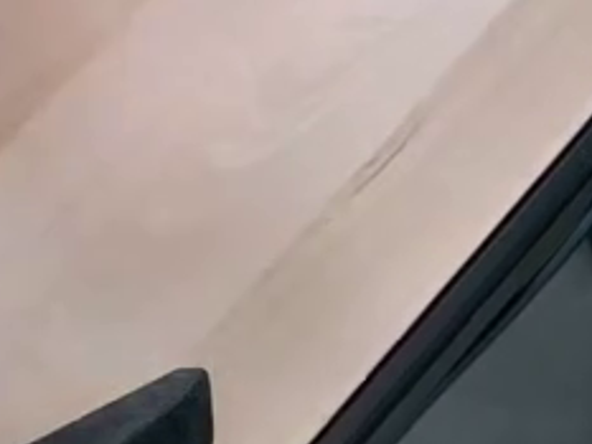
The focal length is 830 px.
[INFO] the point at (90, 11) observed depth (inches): 11
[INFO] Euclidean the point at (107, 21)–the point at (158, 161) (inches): 2
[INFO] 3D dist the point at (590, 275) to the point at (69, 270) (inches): 41
